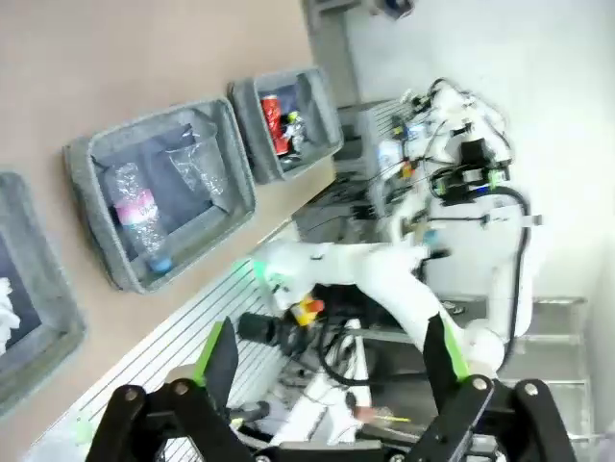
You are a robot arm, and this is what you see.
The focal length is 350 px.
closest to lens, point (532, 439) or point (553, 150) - Point (532, 439)
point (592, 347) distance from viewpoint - 262 cm
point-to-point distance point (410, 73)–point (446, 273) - 218 cm
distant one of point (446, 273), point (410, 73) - Point (446, 273)
